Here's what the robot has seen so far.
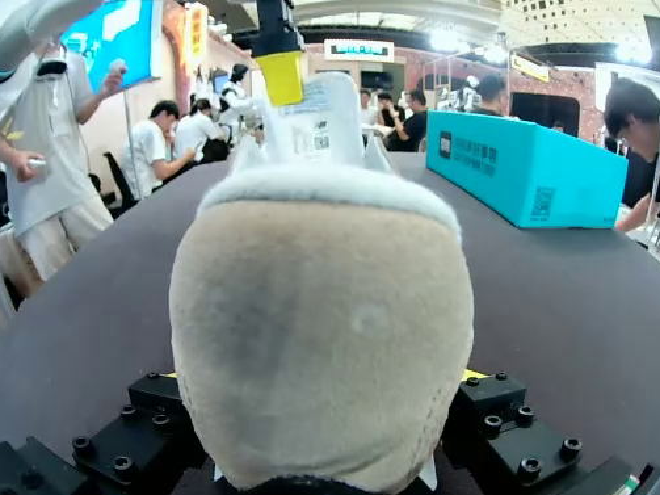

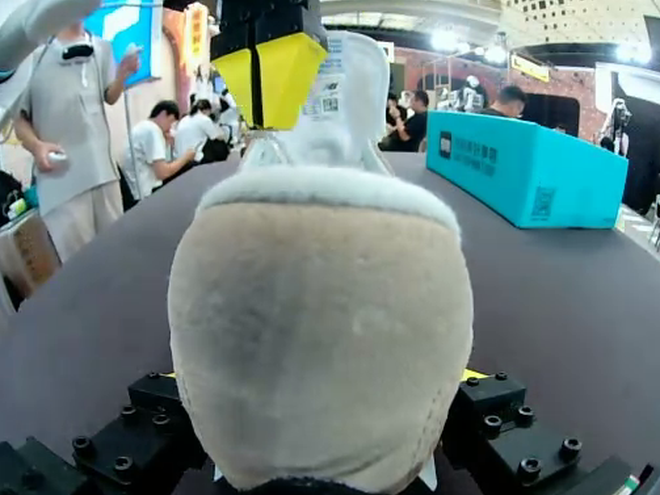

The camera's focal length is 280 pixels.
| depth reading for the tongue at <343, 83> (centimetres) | 13 |
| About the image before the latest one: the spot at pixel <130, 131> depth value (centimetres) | 115 |
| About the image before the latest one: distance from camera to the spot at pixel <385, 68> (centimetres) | 515 |
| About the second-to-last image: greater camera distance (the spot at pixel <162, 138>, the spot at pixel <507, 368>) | spot at pixel <162, 138> |
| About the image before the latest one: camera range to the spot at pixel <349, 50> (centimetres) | 525 |
